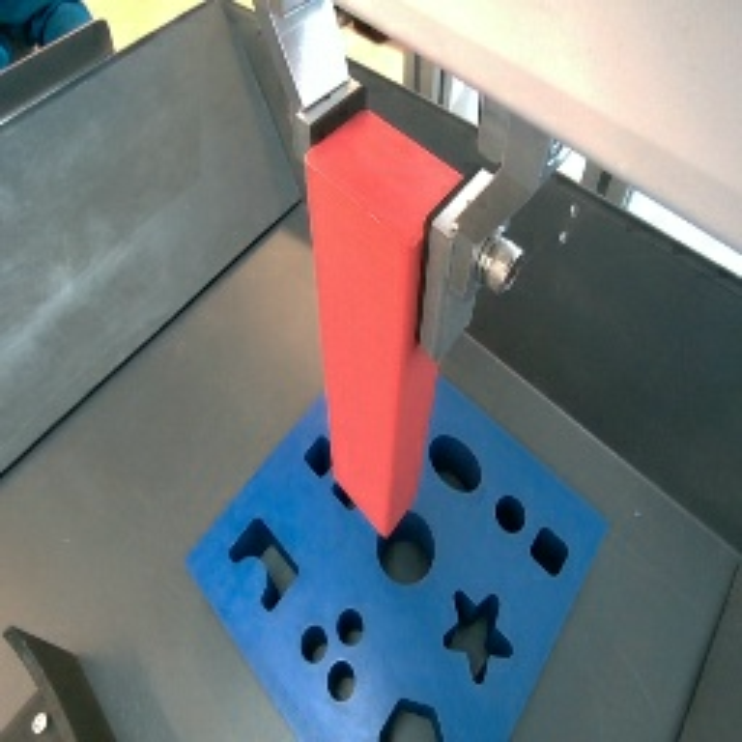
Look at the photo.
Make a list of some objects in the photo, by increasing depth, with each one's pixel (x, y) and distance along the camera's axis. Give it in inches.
black metal bracket: [65, 708]; 11.7 in
blue board with holes: [444, 627]; 12.1 in

